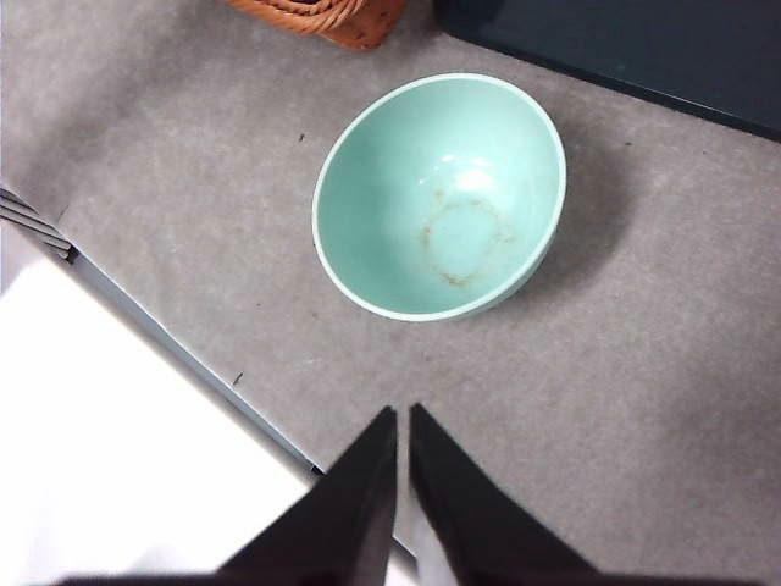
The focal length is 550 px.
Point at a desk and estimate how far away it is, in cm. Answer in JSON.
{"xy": [633, 403], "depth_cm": 24.4}
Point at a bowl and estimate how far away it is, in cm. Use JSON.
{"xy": [442, 195], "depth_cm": 30.3}
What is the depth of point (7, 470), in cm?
37.3
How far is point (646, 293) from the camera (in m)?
0.254
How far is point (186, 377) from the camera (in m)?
0.339
